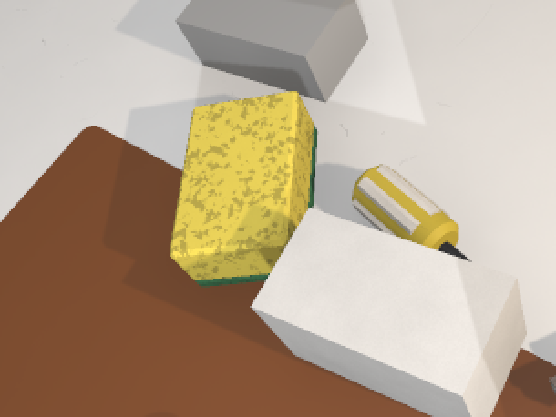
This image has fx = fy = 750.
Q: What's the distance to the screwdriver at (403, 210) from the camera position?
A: roughly 0.323 m
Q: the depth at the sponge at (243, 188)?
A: roughly 0.349 m
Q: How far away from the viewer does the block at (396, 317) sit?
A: roughly 0.267 m
